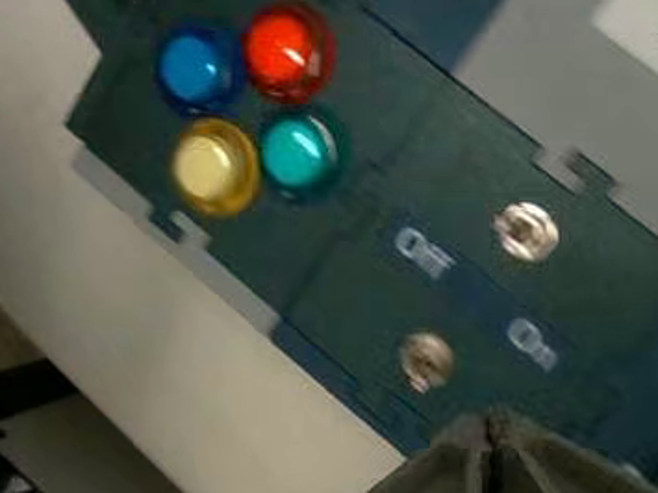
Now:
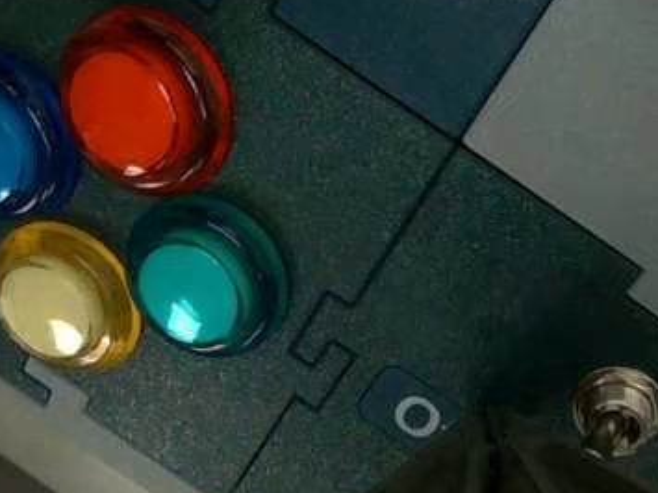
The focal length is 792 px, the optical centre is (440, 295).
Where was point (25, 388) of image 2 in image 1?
[170, 231]
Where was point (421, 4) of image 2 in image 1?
[438, 5]
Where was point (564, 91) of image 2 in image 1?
[505, 50]
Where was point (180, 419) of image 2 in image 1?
[266, 250]
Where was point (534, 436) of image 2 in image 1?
on the gripper
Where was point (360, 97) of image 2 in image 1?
[402, 51]
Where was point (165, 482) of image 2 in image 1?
[246, 300]
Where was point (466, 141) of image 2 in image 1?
[454, 75]
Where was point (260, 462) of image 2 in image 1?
[311, 279]
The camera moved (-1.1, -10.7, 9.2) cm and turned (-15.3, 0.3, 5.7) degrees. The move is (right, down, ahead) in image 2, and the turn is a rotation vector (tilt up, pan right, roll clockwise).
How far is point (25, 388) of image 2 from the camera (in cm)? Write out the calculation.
In image 1: (170, 231)
Lens distortion: small
Corrected for the turn = (170, 231) rotated by (15.3, -0.3, -5.7) degrees = (134, 38)
Parallax in y = 38 − 388 = -350 px
Pixels from centre = 38 − 295 = -257 px
Depth = (focal length × move down − pixels from centre × move ahead) / parallax = (792 × (-10.7) − (-257) × 9.2) / (-350) = (-8474.4 − (-2364.4)) / (-350) = -6110 / (-350) = 17.5 cm
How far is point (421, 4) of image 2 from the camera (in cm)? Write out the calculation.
In image 1: (438, 5)
Lens distortion: small
Corrected for the turn = (438, 5) rotated by (15.3, -0.3, -5.7) degrees = (388, -266)
Parallax in y = -266 − 4 = -270 px
Pixels from centre = -266 − 295 = -561 px
Depth = (focal length × move down − pixels from centre × move ahead) / parallax = (792 × (-10.7) − (-561) × 9.2) / (-270) = (-8474.4 − (-5161.2)) / (-270) = -3313.2 / (-270) = 12.3 cm
